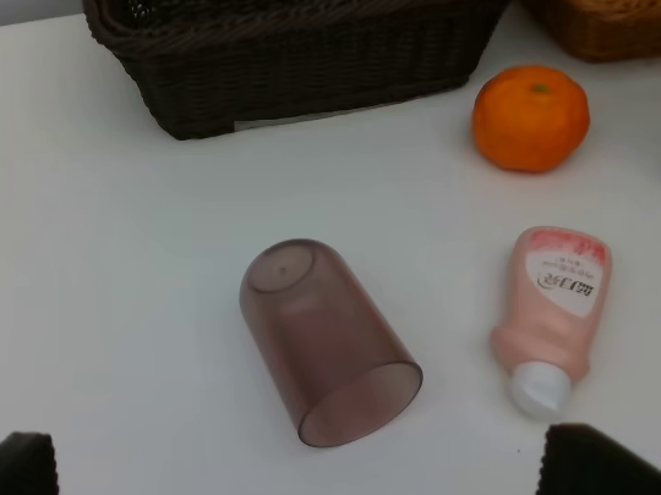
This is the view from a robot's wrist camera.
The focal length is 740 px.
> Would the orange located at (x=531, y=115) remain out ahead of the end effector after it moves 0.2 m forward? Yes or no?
yes
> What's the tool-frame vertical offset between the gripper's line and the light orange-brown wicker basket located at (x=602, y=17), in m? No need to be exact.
0.04 up
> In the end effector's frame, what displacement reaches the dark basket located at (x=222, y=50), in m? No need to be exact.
0.03 to the left, 0.02 up, 0.35 forward
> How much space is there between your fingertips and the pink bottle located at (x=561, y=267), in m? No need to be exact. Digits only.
0.29
